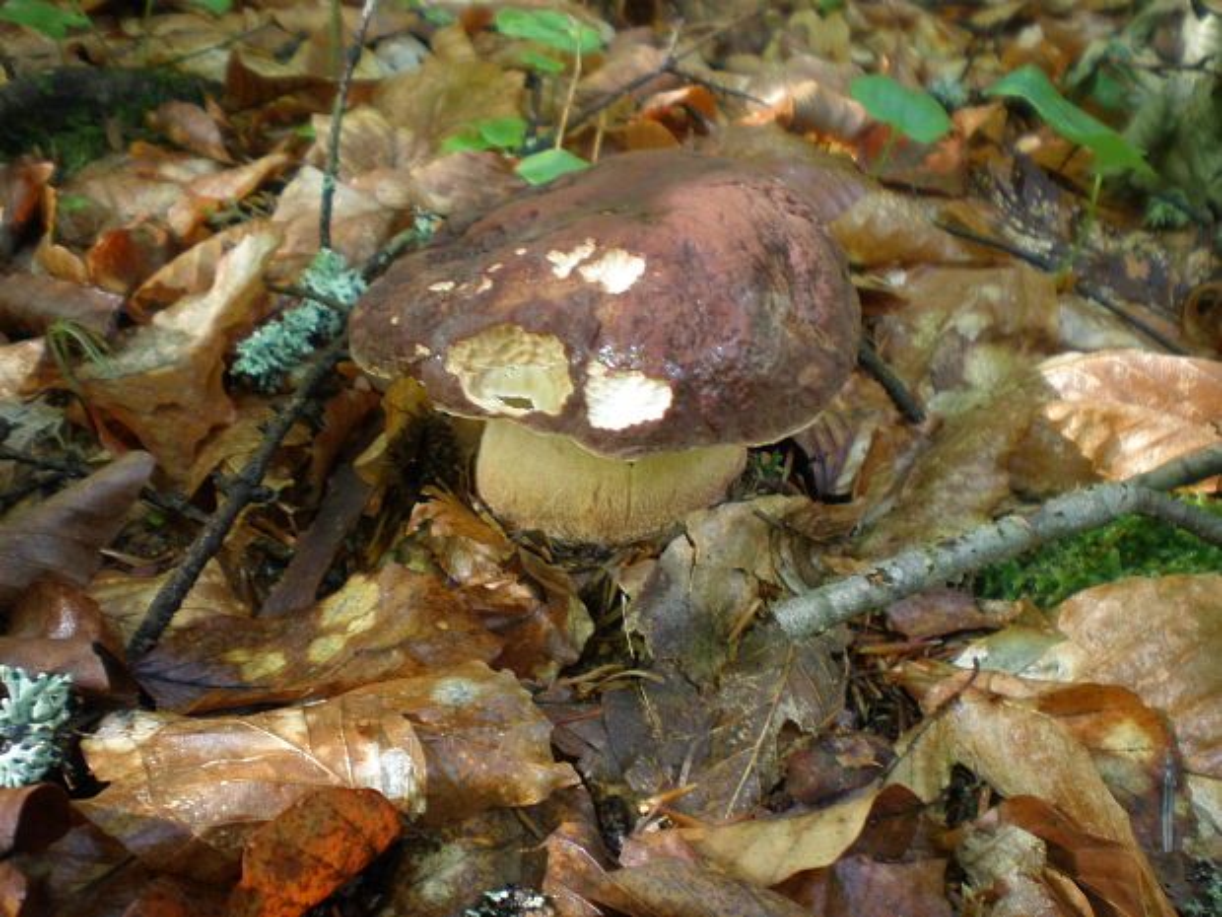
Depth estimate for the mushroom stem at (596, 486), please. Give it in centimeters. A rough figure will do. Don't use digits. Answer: twenty-six centimetres
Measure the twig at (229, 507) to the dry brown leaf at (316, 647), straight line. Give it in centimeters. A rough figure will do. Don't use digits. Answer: four centimetres
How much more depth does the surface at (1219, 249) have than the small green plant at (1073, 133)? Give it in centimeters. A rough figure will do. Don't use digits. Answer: nine centimetres
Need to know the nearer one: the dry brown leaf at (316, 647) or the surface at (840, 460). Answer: the dry brown leaf at (316, 647)
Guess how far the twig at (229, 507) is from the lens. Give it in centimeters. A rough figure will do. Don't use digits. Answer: twenty-four centimetres
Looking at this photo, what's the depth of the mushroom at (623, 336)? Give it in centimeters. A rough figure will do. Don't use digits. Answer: twenty-two centimetres
